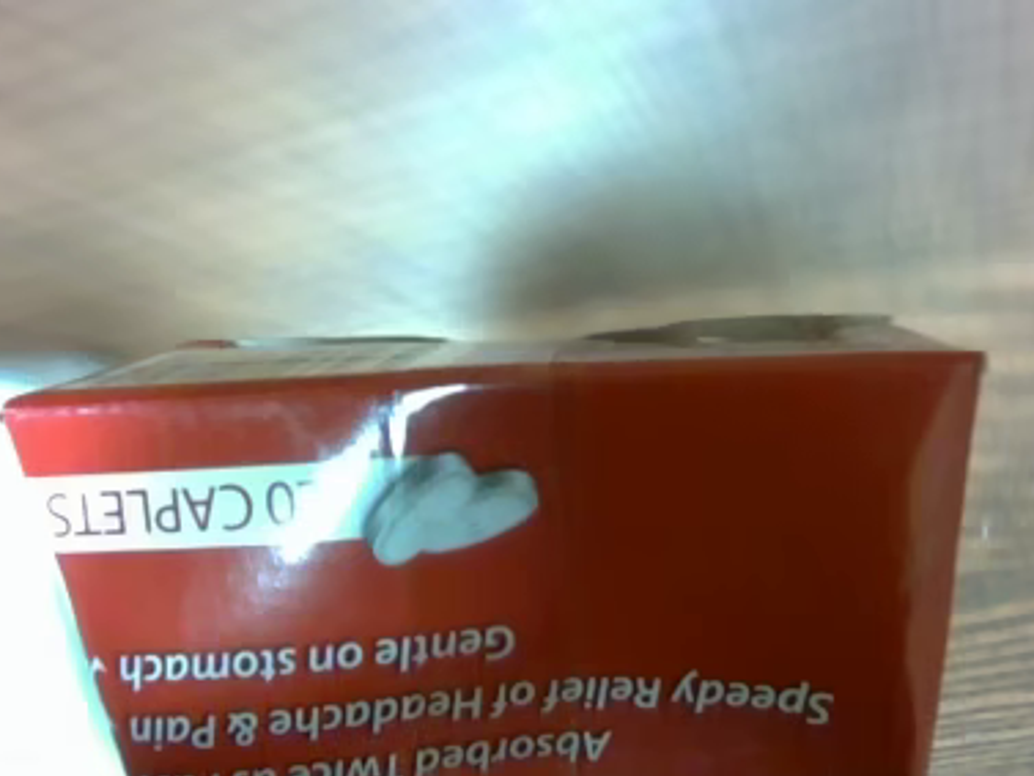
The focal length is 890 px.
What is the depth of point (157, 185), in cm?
19.2
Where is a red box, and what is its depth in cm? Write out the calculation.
Position in the image: (555, 659)
Endpoints: (86, 651), (944, 651)
Size in pixels = 944 - 86 = 858 px
Real size ≈ 5.6 cm
Distance from the camera = focal length · real size / size in pixels = 890 · 5.6 / 858 = 5.8 cm
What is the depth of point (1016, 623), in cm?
20.1
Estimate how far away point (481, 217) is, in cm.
18.7
